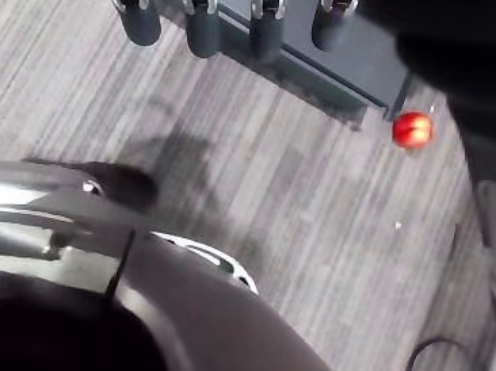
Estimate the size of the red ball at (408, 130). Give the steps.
True size ≈ 5.7 cm
Endpoints: (392, 130), (432, 130)
Size in the image = 432 - 392 = 40 px
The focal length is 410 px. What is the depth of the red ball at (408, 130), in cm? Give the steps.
Depth = focal length × true size / size in the image = 410 × 5.7 / 40 = 58.4 cm
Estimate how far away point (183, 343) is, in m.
0.112
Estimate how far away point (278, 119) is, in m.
0.617
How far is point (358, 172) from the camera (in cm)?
64.1
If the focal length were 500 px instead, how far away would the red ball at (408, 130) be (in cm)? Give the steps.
Depth = focal length × true size / size in the image = 500 × 5.7 / 40 = 71.2 cm
